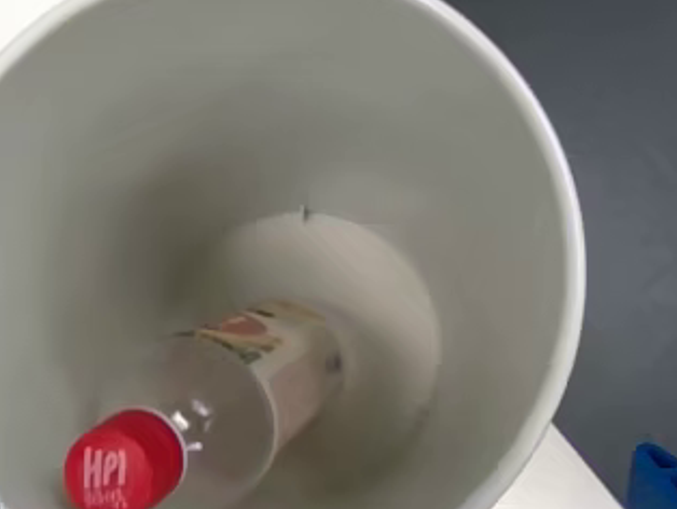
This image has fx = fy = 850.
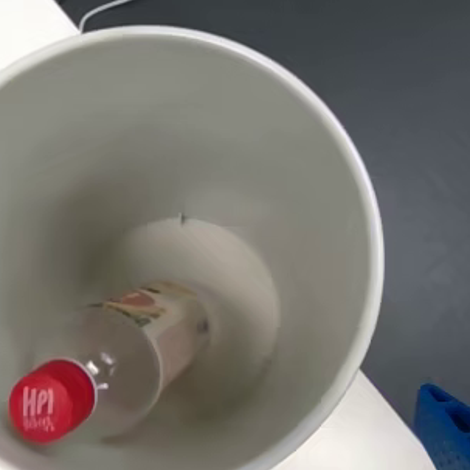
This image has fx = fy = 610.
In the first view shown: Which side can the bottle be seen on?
left
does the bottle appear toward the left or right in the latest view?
left
